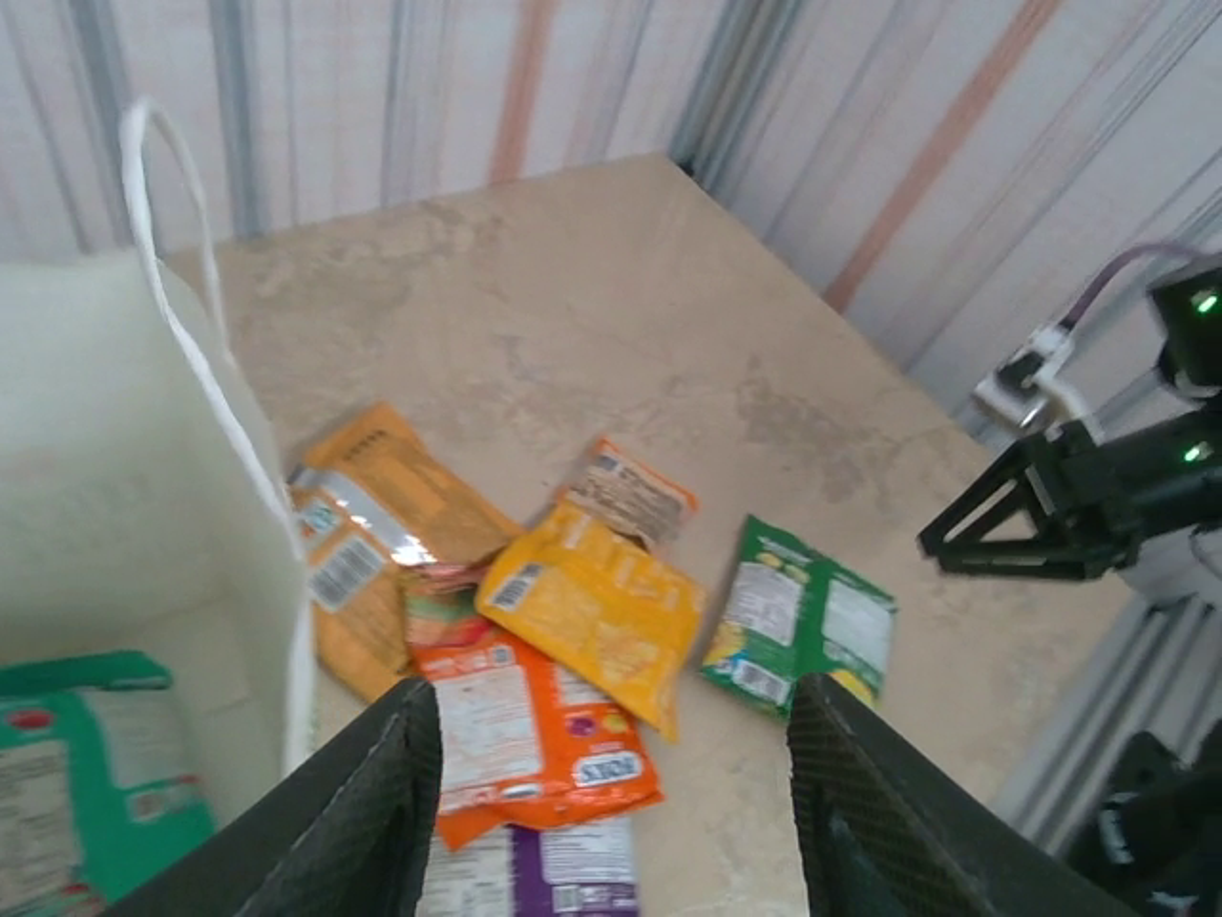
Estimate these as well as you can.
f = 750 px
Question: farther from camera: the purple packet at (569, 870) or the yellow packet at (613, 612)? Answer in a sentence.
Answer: Depth comparison of the purple packet at (569, 870) and the yellow packet at (613, 612): the farther is the yellow packet.

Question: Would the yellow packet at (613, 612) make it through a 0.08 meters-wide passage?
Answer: No

